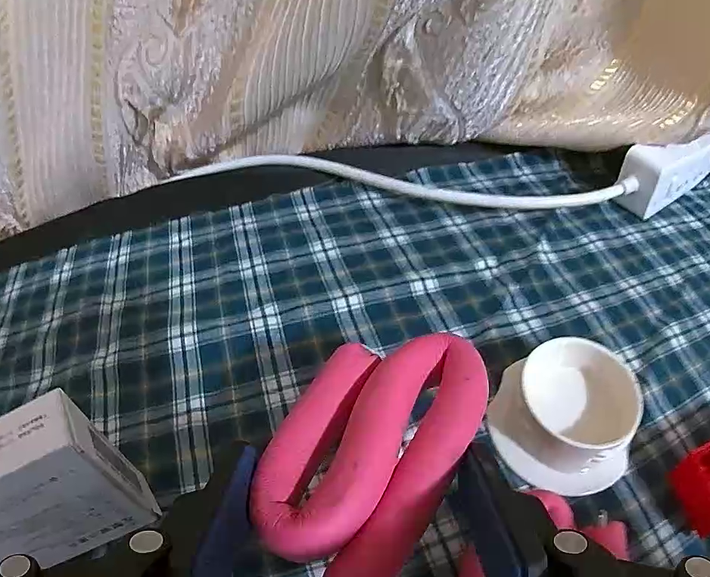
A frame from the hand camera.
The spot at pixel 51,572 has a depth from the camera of 6.1 centimeters.
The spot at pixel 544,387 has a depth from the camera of 15.5 centimeters.
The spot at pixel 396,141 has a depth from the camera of 30.1 centimeters.
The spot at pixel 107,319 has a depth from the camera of 20.7 centimeters.
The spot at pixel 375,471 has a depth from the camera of 9.8 centimeters.
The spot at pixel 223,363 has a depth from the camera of 18.9 centimeters.
